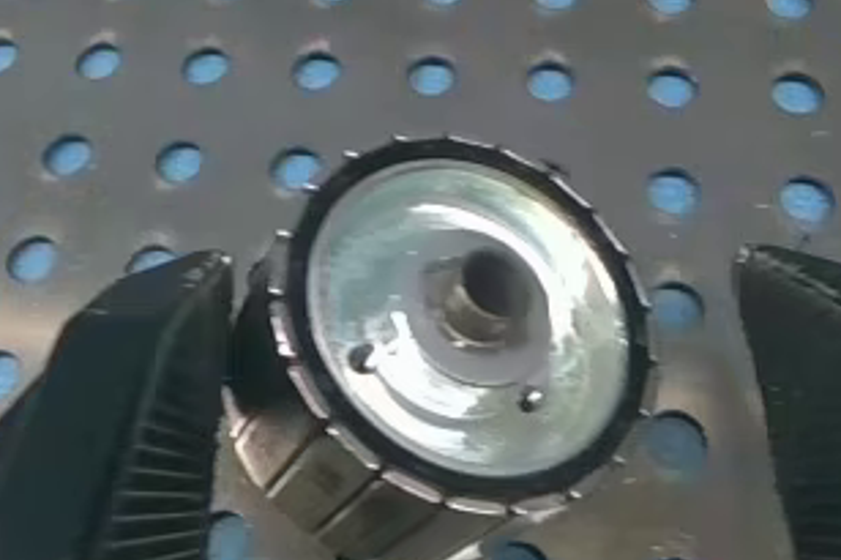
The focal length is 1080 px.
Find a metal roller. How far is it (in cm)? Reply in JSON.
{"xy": [443, 361], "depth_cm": 10.1}
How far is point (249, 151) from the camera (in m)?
0.162
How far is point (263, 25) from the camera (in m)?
0.175
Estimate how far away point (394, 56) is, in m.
0.170
